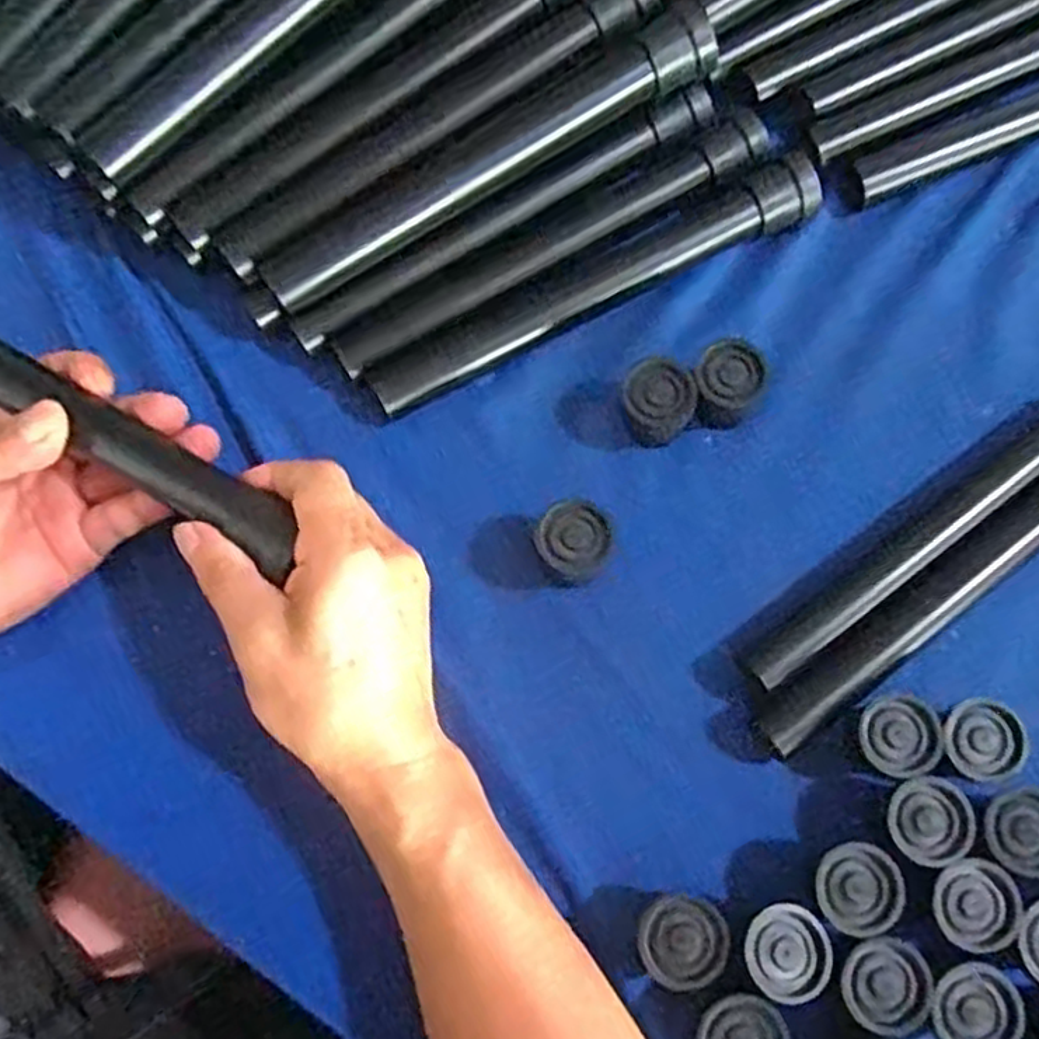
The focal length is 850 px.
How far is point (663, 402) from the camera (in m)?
0.40
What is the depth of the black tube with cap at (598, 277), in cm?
43.0
